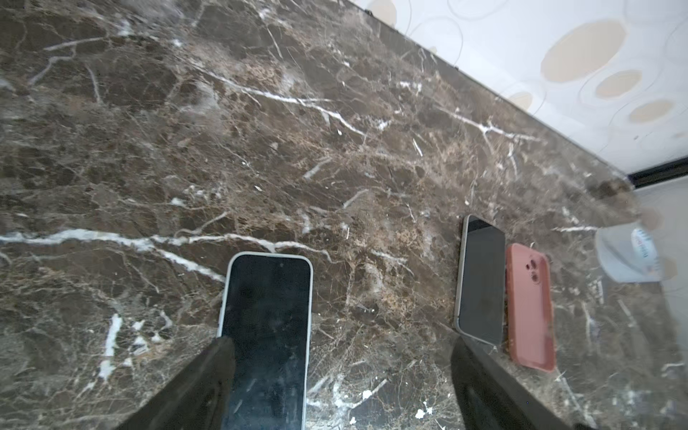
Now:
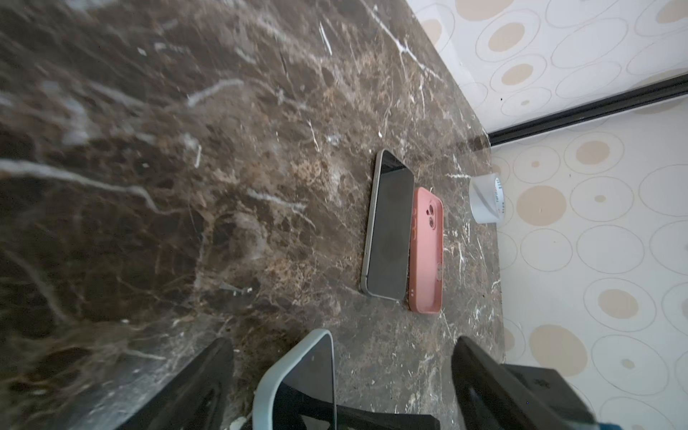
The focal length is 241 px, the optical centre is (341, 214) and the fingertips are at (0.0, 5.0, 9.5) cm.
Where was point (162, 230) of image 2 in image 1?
[333, 271]
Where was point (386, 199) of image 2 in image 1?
[475, 255]
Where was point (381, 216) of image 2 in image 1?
[470, 268]
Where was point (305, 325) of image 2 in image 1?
[408, 343]
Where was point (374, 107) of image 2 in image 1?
[459, 182]
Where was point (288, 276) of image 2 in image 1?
[396, 306]
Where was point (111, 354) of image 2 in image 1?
[314, 329]
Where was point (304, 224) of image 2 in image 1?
[406, 272]
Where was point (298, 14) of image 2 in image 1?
[398, 140]
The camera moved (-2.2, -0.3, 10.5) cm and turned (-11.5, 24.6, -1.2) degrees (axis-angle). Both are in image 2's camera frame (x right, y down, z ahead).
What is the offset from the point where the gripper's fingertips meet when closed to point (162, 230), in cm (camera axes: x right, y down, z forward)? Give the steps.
Same point in image 1: (333, 271)
Lens distortion: small
Corrected for the turn = (333, 271) rotated by (11.5, -24.6, 1.2) degrees = (222, 223)
Shift in x = 222 - 162 = 60 px
Pixels from centre = 222 - 341 = -119 px
Depth = (focal length * move right - pixels from centre * move ahead) / shift = (241 * (-2.2) - (-119) * 10.5) / 60 = (-530.2 - (-1249.5)) / 60 = 719.3 / 60 = 12.0 cm
Right of the camera = (x - centre x) * depth / focal length = (162 - 341) * 12.0 / 241 = -8.9 cm
Down from the camera = (y - centre y) * depth / focal length = (230 - 214) * 12.0 / 241 = 0.8 cm
From the fingertips = (right, down, depth) - fingertips = (-8.9, 0.8, 12.0) - (0.0, 5.0, 9.5) = (-8.9, -4.2, 2.5) cm
Is that point where the fingertips would close? no
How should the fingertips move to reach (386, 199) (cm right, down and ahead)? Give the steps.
Same point in image 1: (475, 255)
Lens distortion: small
Corrected for the turn = (475, 255) rotated by (11.5, -24.6, 1.2) degrees = (358, 205)
Shift in x = 358 - 386 = -28 px
Pixels from centre = 358 - 341 = 17 px
Depth = (focal length * move right - pixels from centre * move ahead) / shift = (241 * (-2.2) - 17 * 10.5) / (-28) = (-530.2 - 178.5) / (-28) = -708.7 / (-28) = 25.3 cm
Right of the camera = (x - centre x) * depth / focal length = (386 - 341) * 25.3 / 241 = 4.7 cm
Down from the camera = (y - centre y) * depth / focal length = (199 - 214) * 25.3 / 241 = -1.6 cm
From the fingertips = (right, down, depth) - fingertips = (4.7, -1.6, 25.3) - (0.0, 5.0, 9.5) = (4.7, -6.6, 15.8) cm
Is that point where the fingertips would close? no
